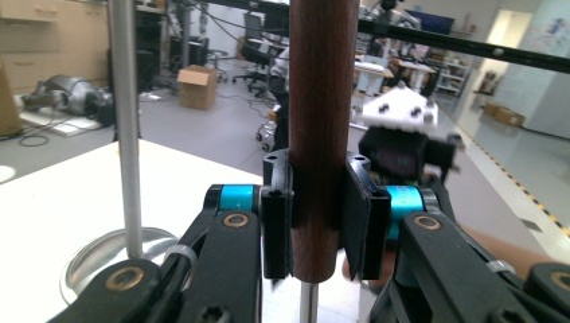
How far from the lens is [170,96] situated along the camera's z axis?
327.5 cm

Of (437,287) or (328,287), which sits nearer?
(437,287)

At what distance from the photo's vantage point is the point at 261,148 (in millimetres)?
2451

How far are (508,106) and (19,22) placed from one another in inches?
225.51

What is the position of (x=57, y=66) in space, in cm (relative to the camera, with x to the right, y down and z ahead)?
(-196.2, -81.5, 248.9)

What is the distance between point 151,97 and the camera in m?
3.116

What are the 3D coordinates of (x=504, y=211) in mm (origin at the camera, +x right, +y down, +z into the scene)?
(1693, 390, 2230)

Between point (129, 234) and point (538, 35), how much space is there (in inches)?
218.78

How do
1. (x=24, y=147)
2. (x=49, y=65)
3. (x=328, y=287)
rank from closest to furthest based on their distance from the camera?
1. (x=328, y=287)
2. (x=24, y=147)
3. (x=49, y=65)

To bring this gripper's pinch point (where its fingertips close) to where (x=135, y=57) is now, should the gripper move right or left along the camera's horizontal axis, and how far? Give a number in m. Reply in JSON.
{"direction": "left", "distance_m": 0.150}

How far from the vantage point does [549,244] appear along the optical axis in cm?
192.0

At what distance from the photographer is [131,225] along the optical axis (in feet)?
1.089

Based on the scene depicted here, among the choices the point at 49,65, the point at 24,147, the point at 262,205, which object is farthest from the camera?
the point at 49,65

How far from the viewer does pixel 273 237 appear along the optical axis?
3.07 inches

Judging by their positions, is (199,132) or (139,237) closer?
(139,237)

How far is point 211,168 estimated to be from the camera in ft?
2.046

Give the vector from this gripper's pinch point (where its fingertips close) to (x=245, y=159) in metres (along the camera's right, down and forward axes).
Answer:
(-0.310, -0.022, 2.097)

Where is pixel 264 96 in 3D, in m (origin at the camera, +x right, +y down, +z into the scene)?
(-0.278, -0.863, 3.873)

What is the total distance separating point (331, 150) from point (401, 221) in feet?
0.083

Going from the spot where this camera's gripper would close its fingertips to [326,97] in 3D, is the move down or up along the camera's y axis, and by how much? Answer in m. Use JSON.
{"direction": "up", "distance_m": 0.023}

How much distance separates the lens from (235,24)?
3.741 meters

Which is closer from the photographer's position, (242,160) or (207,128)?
(242,160)

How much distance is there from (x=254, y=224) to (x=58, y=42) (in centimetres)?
320.8

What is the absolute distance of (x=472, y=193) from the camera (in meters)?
2.429

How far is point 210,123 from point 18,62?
1489mm

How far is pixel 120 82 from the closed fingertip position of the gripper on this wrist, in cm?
24.3

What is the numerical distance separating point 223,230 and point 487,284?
0.166 ft
